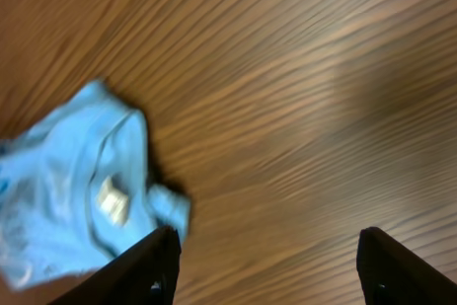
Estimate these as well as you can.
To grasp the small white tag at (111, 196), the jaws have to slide left.
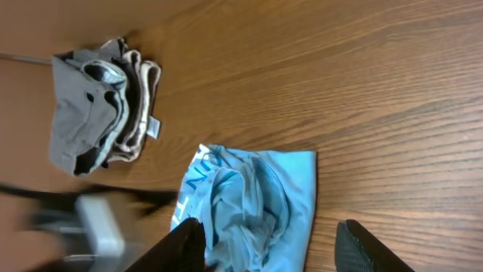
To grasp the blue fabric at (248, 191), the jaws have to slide left.
